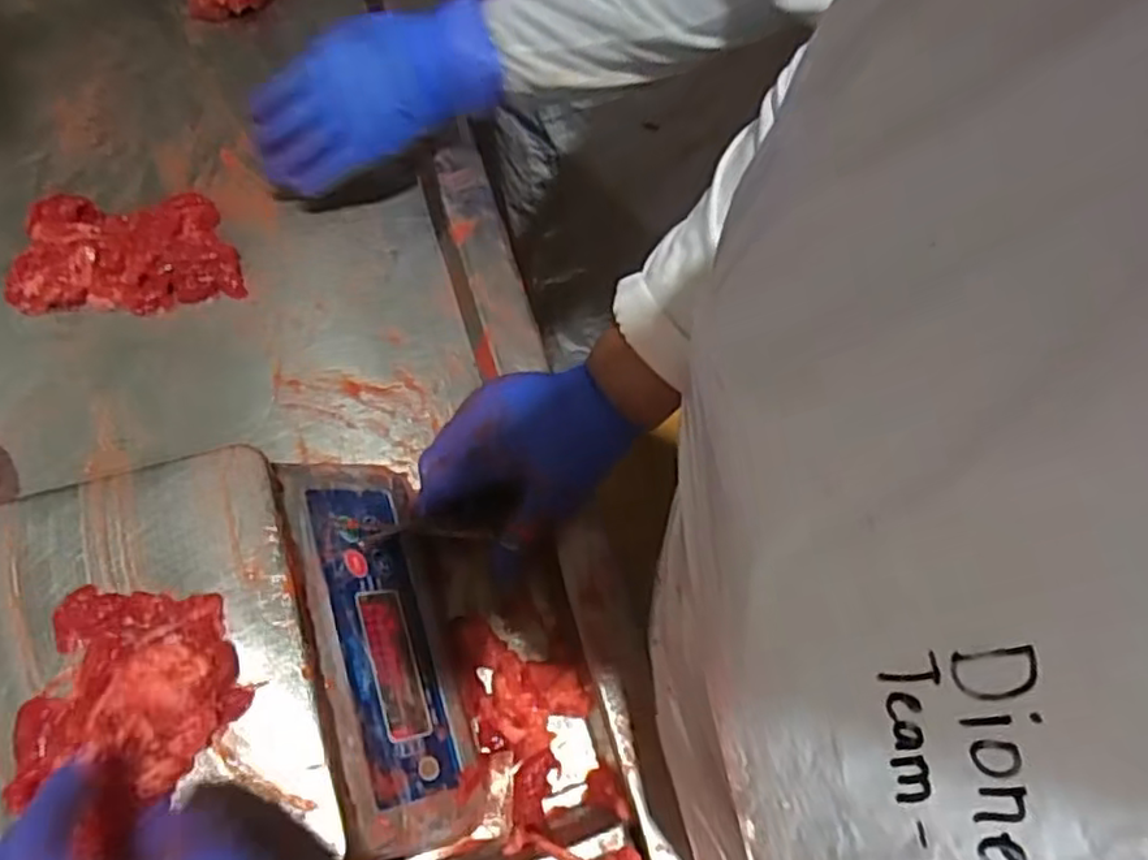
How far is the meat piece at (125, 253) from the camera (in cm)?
58.3
